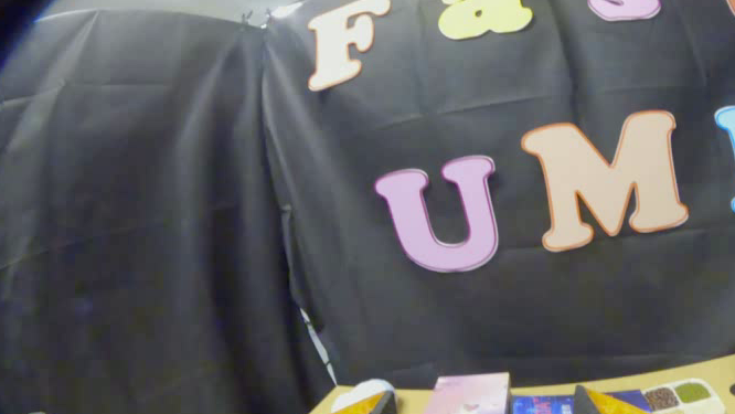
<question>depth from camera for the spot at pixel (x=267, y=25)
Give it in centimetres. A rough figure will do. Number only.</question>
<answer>108</answer>
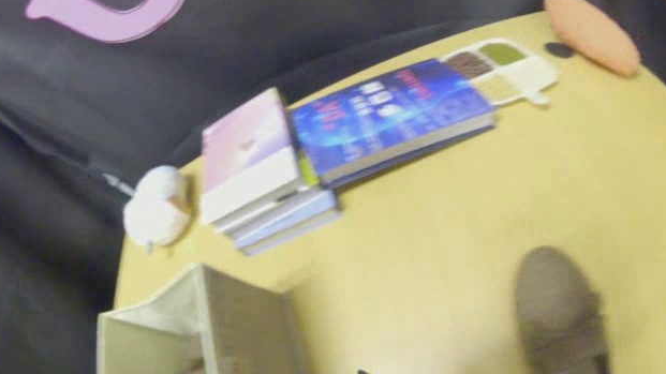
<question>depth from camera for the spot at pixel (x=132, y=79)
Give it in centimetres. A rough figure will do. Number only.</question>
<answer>70</answer>
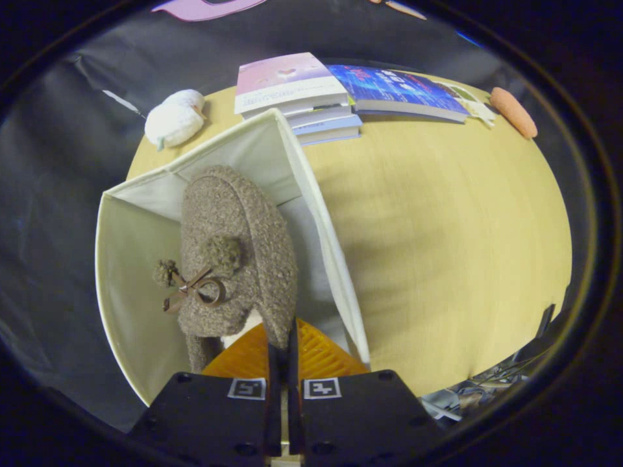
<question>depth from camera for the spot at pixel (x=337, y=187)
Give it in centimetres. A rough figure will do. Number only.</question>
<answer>30</answer>
